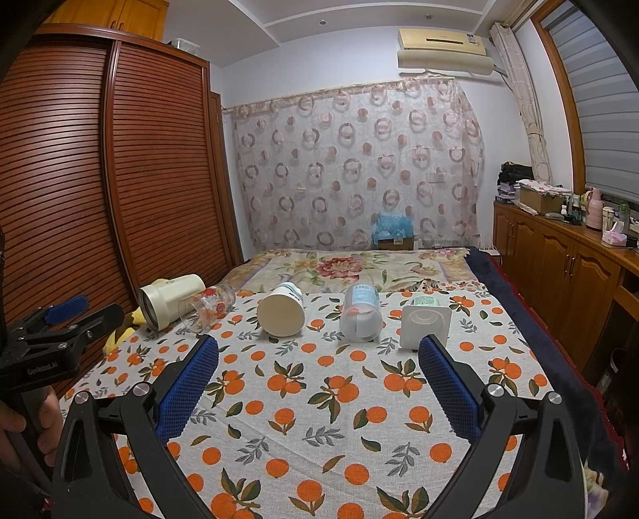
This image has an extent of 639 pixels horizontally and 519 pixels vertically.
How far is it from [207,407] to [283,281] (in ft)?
3.314

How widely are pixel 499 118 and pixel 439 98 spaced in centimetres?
60.9

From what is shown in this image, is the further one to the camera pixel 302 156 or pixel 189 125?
pixel 302 156

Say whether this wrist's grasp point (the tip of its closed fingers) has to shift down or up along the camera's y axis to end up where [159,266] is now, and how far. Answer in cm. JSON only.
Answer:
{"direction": "up", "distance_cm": 5.0}

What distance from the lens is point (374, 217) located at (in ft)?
7.007

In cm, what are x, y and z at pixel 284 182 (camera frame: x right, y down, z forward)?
(-31.3, -81.4, 219.8)

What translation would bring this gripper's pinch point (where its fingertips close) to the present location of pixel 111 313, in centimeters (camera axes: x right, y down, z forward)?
(-15.3, -0.4, 0.2)

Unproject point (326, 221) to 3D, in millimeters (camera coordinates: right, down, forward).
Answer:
(71, -437, 2250)

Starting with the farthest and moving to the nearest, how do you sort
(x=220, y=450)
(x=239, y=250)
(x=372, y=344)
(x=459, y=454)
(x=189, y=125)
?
(x=239, y=250) → (x=189, y=125) → (x=372, y=344) → (x=220, y=450) → (x=459, y=454)

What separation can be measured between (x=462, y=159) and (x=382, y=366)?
2115 millimetres

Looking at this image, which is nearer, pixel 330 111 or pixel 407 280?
pixel 407 280

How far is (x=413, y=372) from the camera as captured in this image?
0.256 meters

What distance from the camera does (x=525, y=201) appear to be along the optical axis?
4.171ft

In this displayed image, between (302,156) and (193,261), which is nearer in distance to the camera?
(193,261)

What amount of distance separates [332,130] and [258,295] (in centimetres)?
192.7

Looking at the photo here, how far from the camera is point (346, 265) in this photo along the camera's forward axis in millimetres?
1365

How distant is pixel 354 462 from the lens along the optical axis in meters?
0.163

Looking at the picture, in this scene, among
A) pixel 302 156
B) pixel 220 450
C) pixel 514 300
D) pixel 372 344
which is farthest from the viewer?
pixel 302 156

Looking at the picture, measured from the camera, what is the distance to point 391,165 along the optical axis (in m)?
1.929

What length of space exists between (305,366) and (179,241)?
41.78 inches

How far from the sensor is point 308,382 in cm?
26.9

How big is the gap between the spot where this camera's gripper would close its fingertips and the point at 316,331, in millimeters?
244

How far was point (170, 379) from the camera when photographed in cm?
7.3

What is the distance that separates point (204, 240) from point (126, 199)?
555 millimetres

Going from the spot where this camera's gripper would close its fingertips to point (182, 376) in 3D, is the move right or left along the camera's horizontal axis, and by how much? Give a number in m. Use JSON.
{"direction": "left", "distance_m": 0.052}

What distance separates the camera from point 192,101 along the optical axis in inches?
40.33

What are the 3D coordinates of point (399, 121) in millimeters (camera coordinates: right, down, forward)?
(695, -1263, 1753)
